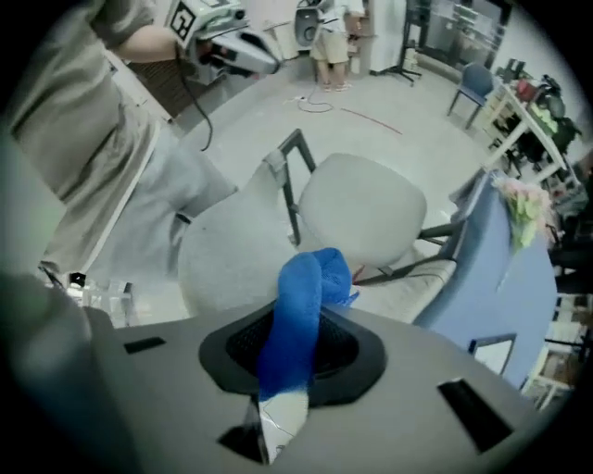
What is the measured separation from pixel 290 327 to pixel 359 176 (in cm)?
51.9

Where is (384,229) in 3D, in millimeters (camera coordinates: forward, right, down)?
(404, 275, -13)

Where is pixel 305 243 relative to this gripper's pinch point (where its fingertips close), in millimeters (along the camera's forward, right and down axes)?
(848, 63, 20)

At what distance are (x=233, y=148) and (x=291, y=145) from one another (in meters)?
1.42

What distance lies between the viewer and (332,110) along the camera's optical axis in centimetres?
126.7

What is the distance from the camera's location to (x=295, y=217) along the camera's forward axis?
24.87 inches

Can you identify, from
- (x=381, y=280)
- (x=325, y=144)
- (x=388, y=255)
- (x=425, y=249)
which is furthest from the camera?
(x=325, y=144)

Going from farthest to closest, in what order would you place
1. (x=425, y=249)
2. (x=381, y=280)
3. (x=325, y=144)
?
(x=325, y=144), (x=425, y=249), (x=381, y=280)

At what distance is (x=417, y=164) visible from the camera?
2.969ft

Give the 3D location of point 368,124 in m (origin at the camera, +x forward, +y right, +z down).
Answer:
(1.119, 0.718, -1.099)

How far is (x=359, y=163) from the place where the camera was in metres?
0.48

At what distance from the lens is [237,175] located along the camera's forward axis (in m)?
1.26

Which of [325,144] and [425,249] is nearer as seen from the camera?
[425,249]

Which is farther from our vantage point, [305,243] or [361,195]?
[305,243]

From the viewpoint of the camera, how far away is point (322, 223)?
44.8 cm

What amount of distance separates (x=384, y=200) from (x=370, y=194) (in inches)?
2.01

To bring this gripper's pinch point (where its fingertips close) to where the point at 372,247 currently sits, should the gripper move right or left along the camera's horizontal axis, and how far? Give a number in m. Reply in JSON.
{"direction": "right", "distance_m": 0.241}

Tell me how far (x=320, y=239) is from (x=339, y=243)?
0.06 meters

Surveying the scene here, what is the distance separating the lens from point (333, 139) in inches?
45.40

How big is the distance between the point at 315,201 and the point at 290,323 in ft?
1.41

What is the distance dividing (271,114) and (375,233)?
1897 millimetres

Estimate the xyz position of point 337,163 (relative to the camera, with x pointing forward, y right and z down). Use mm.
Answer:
(503, 158, -272)

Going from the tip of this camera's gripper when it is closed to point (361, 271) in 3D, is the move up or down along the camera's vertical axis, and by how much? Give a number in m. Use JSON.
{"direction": "down", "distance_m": 0.184}

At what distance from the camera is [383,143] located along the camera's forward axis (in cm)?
102.7

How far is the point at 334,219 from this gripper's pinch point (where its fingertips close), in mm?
370

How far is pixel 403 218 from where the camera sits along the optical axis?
0.40 meters

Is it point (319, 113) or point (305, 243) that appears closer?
point (305, 243)
